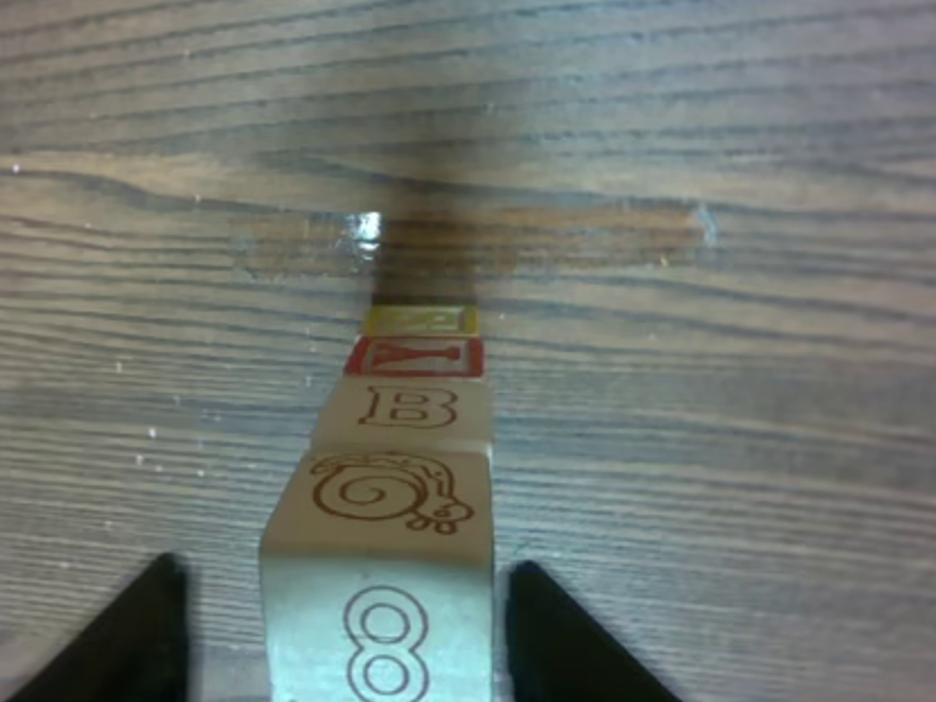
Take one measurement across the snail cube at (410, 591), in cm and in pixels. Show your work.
True size ≈ 2.9 cm
Opposite edges: (262, 591), (492, 591)
Apparent size = 492 - 262 = 230 px
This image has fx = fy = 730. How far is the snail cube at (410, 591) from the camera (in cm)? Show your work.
Depth = focal length * true size / apparent size = 730 * 2.9 / 230 = 9.2 cm
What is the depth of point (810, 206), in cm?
18.6
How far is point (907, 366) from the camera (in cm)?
19.4
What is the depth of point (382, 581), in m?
0.09
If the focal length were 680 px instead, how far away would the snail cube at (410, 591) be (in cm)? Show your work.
Depth = focal length * true size / apparent size = 680 * 2.9 / 230 = 8.6 cm
